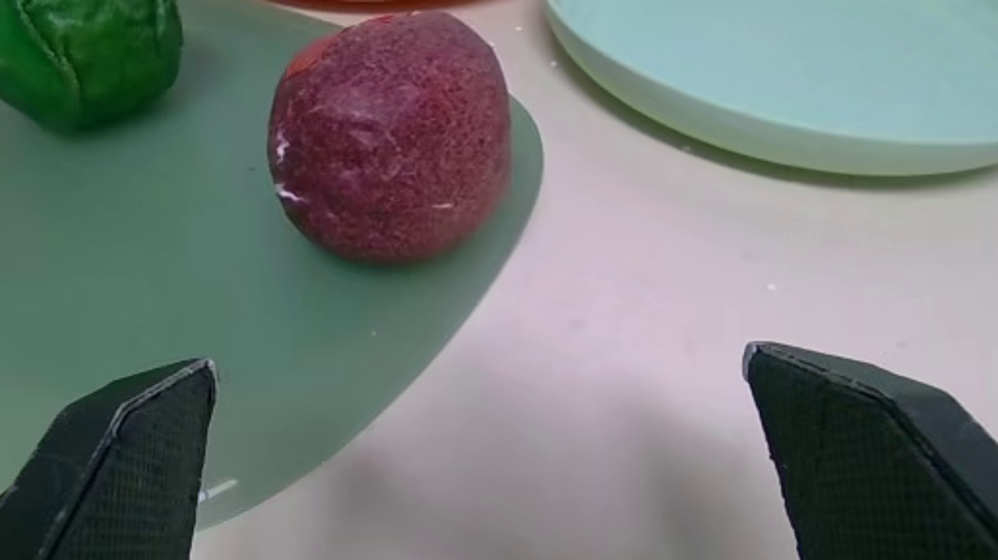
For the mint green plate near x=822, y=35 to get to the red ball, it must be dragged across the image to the left.
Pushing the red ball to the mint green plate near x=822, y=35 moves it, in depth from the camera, farther
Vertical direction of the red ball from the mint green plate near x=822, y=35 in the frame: down
